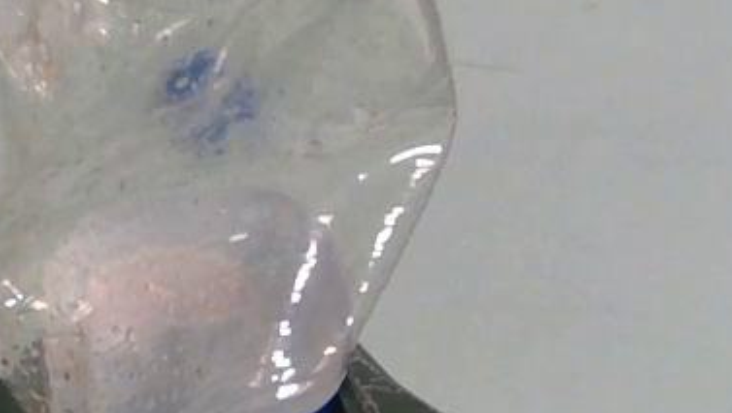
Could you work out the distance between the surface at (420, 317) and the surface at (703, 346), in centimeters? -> About 9.5 centimeters apart.
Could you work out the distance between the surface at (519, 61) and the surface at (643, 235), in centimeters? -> About 8.1 centimeters apart.
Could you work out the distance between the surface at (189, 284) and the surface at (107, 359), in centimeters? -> About 1.2 centimeters apart.
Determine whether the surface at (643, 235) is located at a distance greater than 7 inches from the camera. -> Yes
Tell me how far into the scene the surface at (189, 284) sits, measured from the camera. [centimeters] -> It's about 8.8 centimeters away.
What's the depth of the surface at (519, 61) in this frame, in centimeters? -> 34.1 centimeters.
